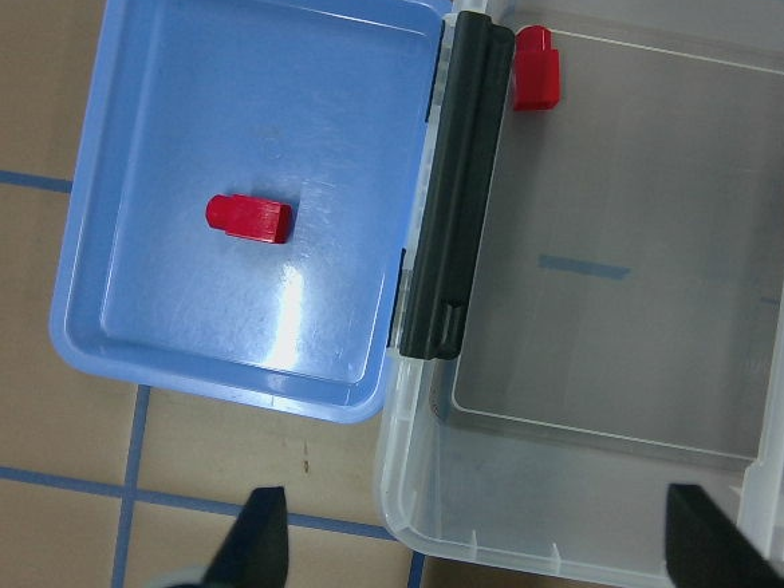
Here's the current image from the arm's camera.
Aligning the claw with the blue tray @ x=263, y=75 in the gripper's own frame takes 0.146 m to the left and 0.175 m up.
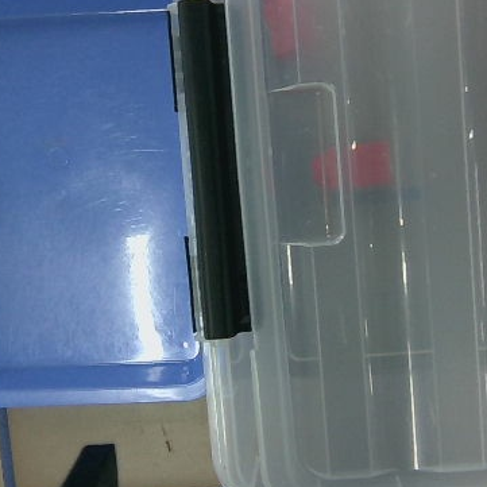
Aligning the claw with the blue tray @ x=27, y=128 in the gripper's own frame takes 0.203 m to the left and 0.098 m up.
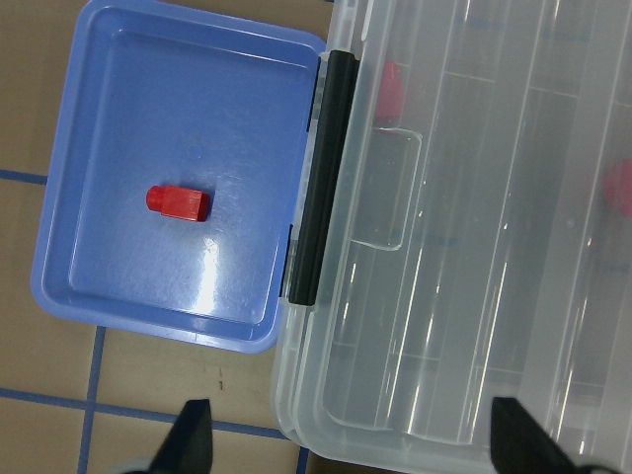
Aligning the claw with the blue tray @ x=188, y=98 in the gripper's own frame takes 0.152 m to the left and 0.172 m up.
